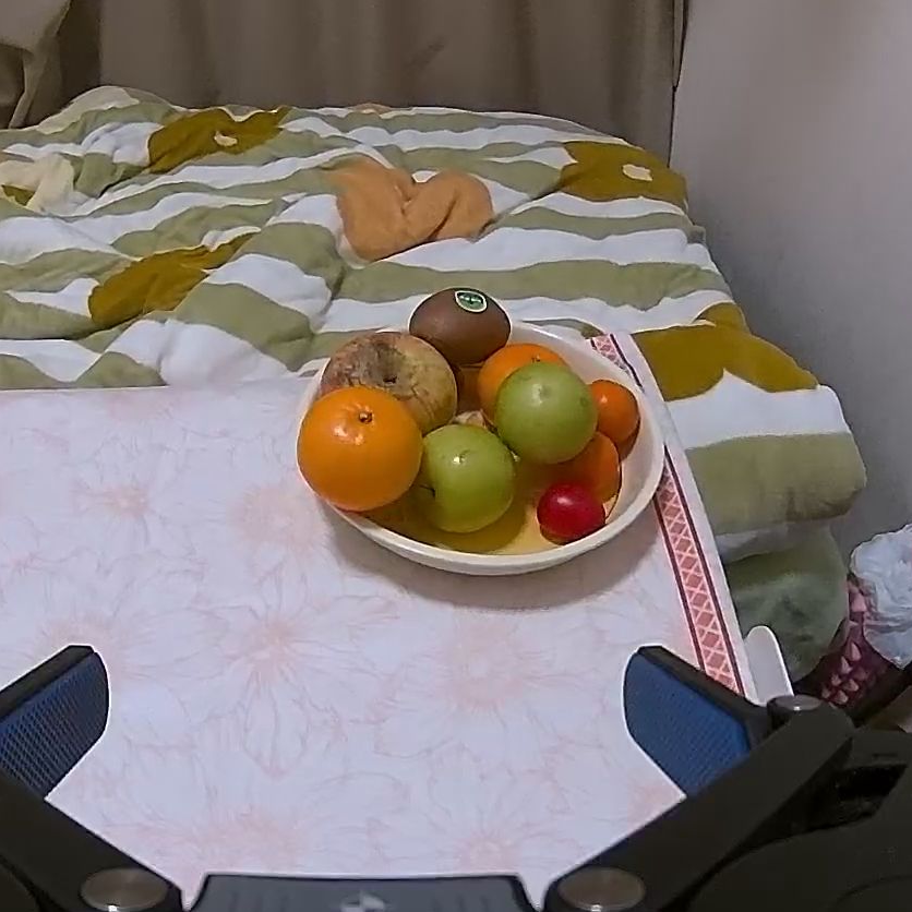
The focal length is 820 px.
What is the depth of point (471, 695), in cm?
35.8
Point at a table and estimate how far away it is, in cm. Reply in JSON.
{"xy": [174, 577], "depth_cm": 40.8}
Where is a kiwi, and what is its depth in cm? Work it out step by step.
Location: (459, 326)
Endpoints: (427, 297), (495, 351)
Size in pixels = √((495 - 427)² + (351 - 297)²) = 87 px
True size ≈ 4.9 cm
Depth = focal length × true size / size in pixels = 820 × 4.9 / 87 = 46.2 cm
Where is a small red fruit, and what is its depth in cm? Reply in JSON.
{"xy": [570, 510], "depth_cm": 40.3}
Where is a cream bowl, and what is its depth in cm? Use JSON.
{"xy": [631, 506], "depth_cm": 39.2}
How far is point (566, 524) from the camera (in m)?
0.40
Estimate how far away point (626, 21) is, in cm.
129.6
